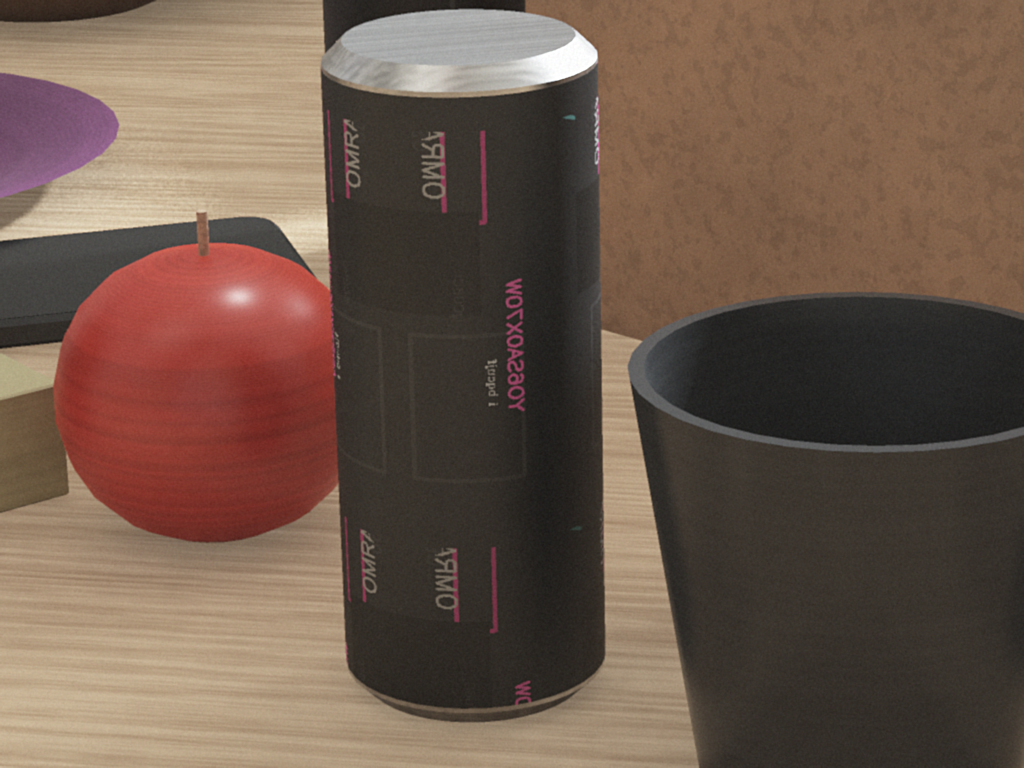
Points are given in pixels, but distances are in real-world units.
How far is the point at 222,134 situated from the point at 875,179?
333 millimetres

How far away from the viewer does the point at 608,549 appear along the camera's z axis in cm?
71.8

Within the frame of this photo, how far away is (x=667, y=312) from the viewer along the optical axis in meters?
0.842

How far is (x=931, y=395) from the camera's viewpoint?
0.622 m

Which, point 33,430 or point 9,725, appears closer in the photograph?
point 9,725

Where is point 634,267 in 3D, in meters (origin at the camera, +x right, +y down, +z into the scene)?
(0.032, -0.031, 0.846)

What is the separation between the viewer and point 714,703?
587mm

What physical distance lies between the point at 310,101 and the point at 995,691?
1.845 ft

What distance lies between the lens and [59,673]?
662mm

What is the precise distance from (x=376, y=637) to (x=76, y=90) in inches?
18.01

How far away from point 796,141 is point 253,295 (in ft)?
0.539

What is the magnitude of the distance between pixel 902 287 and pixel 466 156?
219 millimetres

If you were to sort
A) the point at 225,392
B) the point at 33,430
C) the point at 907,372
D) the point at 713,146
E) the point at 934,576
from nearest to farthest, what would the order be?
the point at 934,576
the point at 907,372
the point at 225,392
the point at 33,430
the point at 713,146

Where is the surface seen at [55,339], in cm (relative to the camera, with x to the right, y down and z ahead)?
(-12.2, -1.2, 85.8)

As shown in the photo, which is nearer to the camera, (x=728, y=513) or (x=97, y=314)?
(x=728, y=513)

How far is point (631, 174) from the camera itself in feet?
2.750

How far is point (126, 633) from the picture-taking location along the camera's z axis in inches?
26.79

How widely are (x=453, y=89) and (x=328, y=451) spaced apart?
14.0cm

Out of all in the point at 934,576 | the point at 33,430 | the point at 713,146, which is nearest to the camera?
the point at 934,576

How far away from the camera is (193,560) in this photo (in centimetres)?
71.7

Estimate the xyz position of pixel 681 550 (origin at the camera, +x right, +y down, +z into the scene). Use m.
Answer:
(0.031, 0.030, 0.577)

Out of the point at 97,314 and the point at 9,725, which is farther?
the point at 97,314

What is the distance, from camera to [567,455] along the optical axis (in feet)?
2.038
